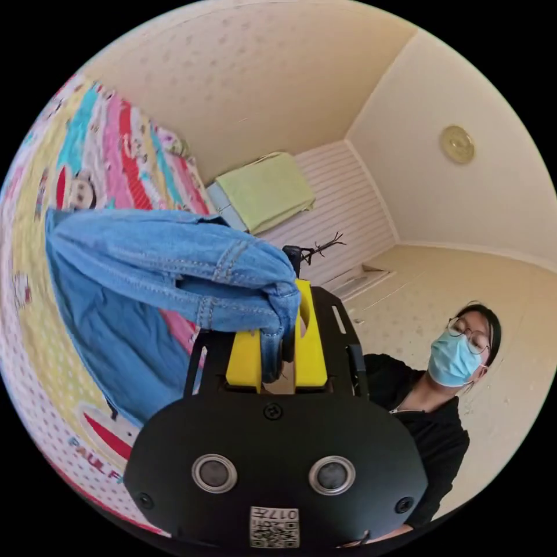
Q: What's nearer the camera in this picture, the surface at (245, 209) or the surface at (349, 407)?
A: The surface at (349, 407), by the look of it.
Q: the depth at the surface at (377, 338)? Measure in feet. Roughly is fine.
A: It's roughly 4 feet from the lens.
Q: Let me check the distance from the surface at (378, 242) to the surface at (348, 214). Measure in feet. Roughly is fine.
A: Just about 3 feet.
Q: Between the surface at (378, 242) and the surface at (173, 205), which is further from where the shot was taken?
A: It would be the surface at (378, 242).
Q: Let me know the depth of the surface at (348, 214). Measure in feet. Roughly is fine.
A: About 10 feet from the camera.
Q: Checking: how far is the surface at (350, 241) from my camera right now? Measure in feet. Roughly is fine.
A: Roughly 11 feet.
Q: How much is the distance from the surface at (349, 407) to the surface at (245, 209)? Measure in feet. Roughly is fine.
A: roughly 9 feet
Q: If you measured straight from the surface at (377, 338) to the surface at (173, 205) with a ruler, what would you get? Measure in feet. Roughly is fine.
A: Straight line: 6 feet.
